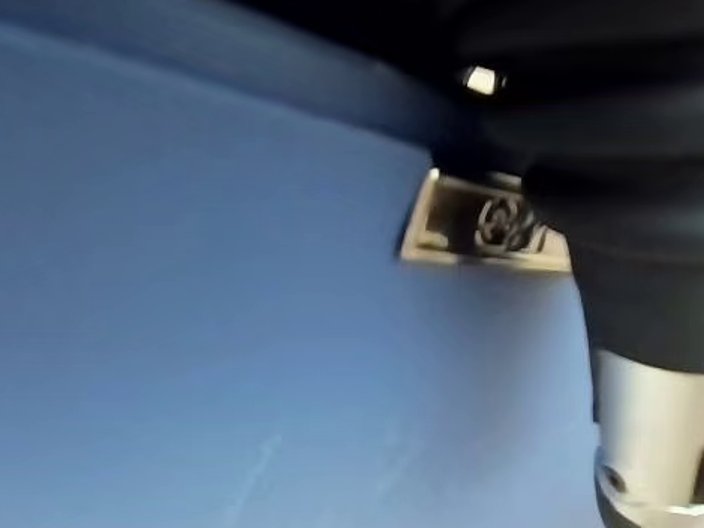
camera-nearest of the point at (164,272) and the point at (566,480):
point at (164,272)
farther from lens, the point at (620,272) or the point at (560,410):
point at (560,410)
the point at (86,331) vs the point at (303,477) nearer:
point at (86,331)
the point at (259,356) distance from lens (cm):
7.3
